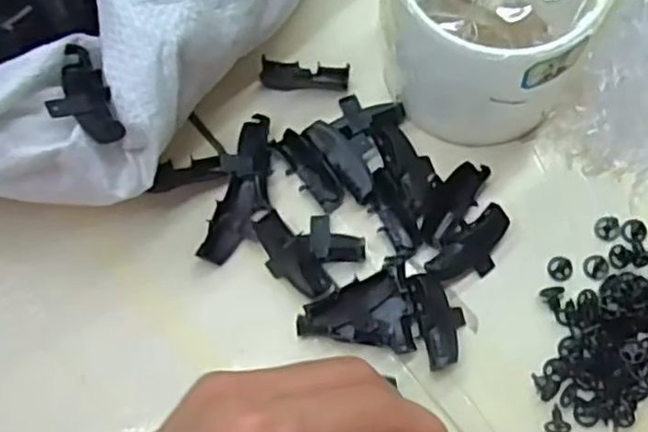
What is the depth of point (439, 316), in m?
0.289
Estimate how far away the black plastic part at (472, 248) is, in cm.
30.1
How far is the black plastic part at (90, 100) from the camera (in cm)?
26.0
